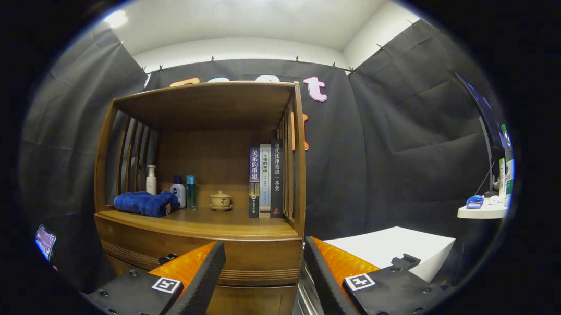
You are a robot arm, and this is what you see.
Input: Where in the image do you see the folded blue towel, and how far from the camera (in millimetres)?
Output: (145, 203), 347 mm
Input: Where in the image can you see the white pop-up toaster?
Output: not in this picture
